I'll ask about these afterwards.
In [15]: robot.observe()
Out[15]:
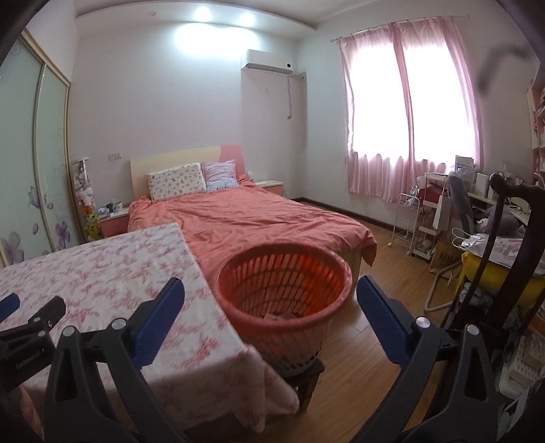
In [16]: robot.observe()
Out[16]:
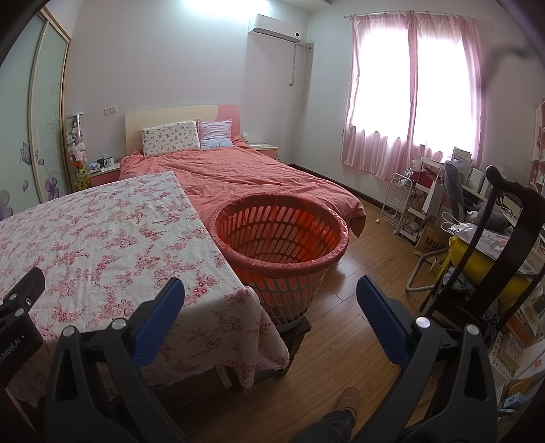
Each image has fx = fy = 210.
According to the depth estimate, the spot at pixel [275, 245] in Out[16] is 58 cm from the camera.
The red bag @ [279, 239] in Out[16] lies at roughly 57 cm from the camera.
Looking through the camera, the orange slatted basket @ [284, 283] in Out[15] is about 55 cm away.
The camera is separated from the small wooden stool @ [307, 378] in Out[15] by 42 cm.
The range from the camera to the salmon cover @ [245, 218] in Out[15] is 149 cm.
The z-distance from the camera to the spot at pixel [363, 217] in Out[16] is 132 cm.
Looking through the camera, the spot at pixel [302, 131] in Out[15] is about 323 cm away.
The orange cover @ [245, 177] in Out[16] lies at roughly 144 cm from the camera.
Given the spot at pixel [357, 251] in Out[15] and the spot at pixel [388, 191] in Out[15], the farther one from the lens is the spot at pixel [388, 191] in Out[15].
